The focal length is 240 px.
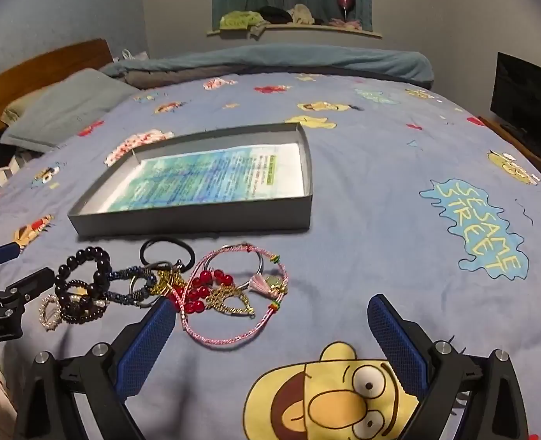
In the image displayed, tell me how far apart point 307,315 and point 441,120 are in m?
0.638

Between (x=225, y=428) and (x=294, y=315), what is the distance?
88mm

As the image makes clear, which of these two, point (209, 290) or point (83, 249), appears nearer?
point (209, 290)

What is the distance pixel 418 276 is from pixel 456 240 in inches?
3.02

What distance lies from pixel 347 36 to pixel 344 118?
197.2 cm

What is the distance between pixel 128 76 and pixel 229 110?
98.8 centimetres

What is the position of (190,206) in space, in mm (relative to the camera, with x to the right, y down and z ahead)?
(-68, -12, 198)

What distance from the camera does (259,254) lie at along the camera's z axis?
0.192 meters

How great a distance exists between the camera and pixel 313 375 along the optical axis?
12.2 centimetres

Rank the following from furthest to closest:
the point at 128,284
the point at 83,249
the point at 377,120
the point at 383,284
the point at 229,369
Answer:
the point at 377,120, the point at 83,249, the point at 128,284, the point at 383,284, the point at 229,369

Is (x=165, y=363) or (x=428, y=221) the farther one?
(x=428, y=221)

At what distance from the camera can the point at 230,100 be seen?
63.0cm

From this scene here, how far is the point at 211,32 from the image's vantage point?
1.688 m

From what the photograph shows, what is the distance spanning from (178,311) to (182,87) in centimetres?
104.5

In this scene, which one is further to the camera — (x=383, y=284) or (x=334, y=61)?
(x=334, y=61)

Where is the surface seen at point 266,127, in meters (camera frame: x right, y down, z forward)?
(-0.005, -0.137, 0.338)

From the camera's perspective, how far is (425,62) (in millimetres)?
804

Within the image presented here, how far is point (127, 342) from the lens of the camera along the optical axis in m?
0.066

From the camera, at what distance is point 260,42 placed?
5.791 feet

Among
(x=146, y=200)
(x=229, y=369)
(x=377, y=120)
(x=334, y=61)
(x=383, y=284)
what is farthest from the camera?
(x=334, y=61)

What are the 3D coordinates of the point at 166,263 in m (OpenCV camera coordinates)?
(-0.091, 0.038, 0.194)

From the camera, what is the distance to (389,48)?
160.7cm

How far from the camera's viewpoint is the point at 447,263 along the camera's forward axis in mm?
170
